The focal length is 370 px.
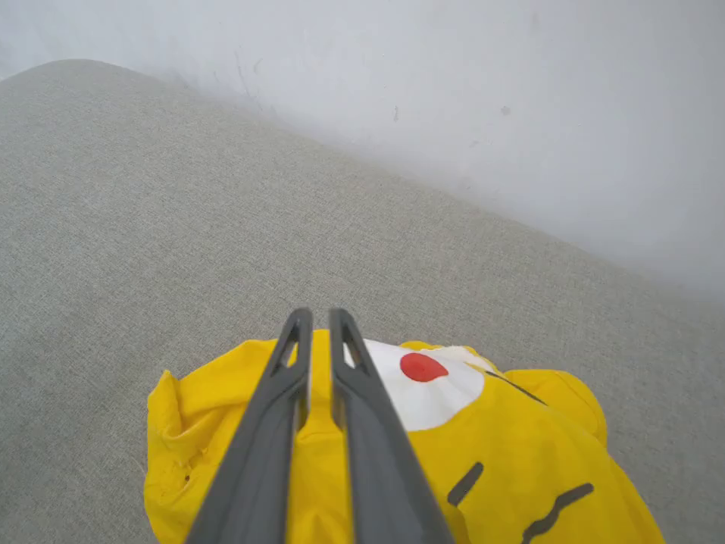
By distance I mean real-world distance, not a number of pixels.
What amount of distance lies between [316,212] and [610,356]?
259mm

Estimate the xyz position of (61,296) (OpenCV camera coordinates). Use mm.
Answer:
(-227, 18, 258)

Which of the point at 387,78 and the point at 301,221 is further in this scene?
the point at 387,78

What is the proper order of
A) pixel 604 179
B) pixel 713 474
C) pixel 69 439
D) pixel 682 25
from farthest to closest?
pixel 604 179 → pixel 682 25 → pixel 713 474 → pixel 69 439

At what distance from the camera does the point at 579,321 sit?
11.88 inches

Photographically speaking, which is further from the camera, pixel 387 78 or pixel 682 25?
pixel 387 78

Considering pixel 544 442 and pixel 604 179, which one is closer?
pixel 544 442

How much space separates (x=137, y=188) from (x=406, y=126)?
0.336 meters

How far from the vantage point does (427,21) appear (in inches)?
16.45

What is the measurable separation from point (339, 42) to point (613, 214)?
383mm

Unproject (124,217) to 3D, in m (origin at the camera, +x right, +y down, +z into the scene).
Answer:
(-0.209, -0.048, 0.313)

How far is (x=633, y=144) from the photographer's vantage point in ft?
1.319

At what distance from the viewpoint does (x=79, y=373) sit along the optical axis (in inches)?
8.92

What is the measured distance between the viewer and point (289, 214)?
340 mm

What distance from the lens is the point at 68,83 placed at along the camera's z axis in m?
0.481

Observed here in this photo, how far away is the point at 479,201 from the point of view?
529mm

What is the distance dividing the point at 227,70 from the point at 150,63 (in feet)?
0.661

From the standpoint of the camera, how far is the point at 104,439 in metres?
0.205

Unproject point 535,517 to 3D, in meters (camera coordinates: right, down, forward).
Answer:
(0.063, 0.090, 0.134)

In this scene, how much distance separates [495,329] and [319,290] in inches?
5.26

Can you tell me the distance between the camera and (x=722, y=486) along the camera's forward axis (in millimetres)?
231

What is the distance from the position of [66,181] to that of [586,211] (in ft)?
1.848

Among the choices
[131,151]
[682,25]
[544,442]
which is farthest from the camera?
[131,151]
